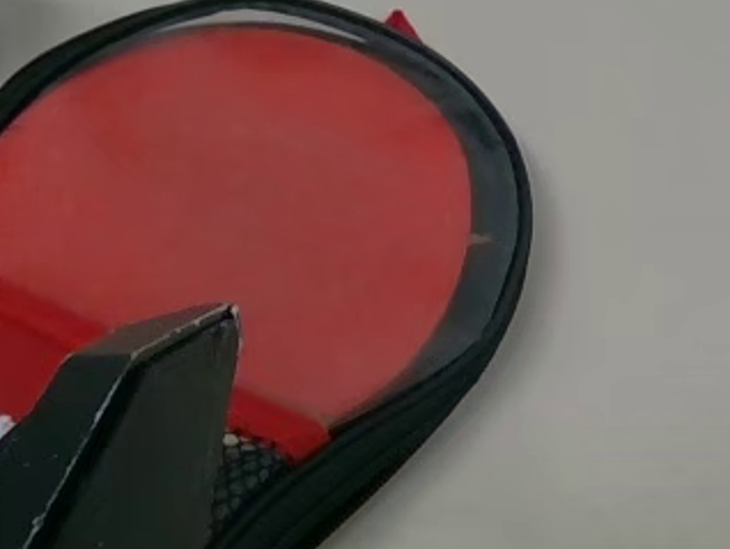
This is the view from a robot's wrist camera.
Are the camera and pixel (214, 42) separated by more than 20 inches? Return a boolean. false
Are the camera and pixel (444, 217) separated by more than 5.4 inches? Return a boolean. true
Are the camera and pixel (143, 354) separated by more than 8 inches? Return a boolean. false
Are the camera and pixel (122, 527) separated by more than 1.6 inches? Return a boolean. true
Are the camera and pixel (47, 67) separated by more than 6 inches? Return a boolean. true
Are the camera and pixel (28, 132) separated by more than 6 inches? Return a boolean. true
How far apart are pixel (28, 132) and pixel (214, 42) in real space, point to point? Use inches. 2.7 inches
